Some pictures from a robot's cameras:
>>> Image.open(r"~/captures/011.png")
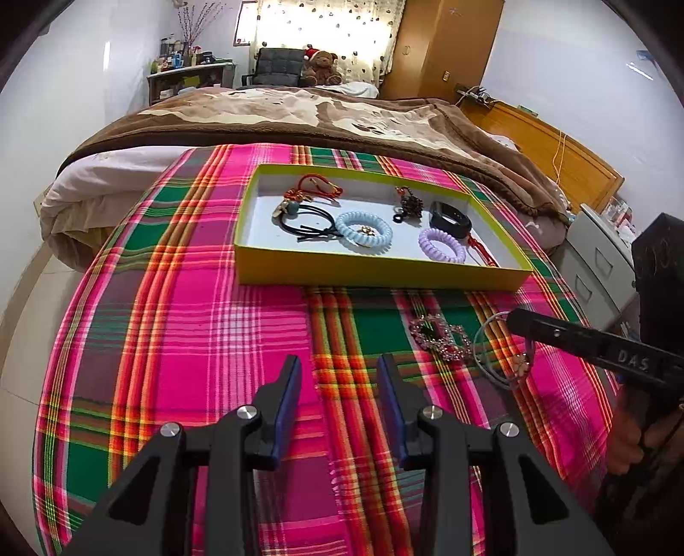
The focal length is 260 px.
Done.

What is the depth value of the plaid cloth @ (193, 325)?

around 14.9 centimeters

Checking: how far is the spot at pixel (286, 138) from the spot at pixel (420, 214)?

around 36.6 centimeters

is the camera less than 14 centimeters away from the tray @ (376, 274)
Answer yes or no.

no

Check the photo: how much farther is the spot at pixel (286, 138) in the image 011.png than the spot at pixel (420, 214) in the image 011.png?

around 19.5 centimeters

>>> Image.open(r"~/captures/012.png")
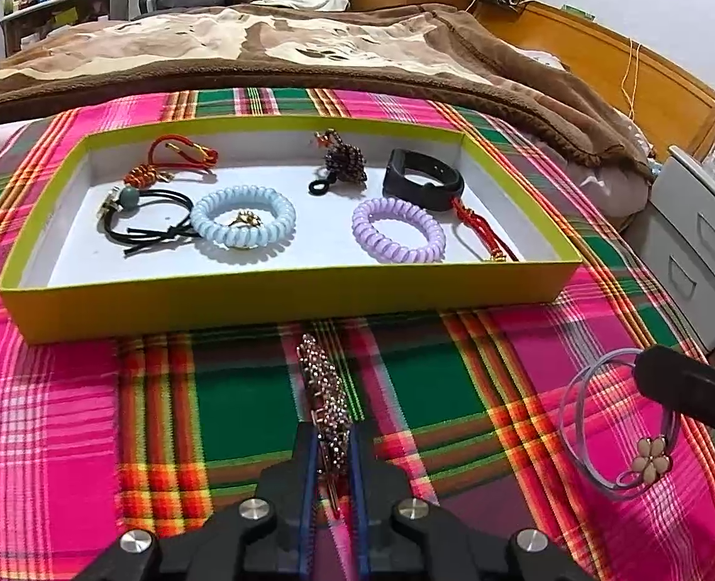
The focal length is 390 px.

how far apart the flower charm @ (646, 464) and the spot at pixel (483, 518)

around 6.4 centimeters

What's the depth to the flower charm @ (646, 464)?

around 9.7 centimeters

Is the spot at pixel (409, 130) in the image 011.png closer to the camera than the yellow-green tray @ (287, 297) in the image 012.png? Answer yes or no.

no

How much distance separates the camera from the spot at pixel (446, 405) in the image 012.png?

around 14.8 centimeters

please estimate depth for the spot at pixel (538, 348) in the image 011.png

around 19.4 centimeters

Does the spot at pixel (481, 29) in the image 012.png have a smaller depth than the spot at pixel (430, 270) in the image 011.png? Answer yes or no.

no

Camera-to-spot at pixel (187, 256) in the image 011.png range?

around 18.6 centimeters

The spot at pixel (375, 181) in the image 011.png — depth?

around 28.5 centimeters

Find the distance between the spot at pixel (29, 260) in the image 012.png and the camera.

around 12.8 centimeters

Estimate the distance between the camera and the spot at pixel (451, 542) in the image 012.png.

around 6.3 centimeters

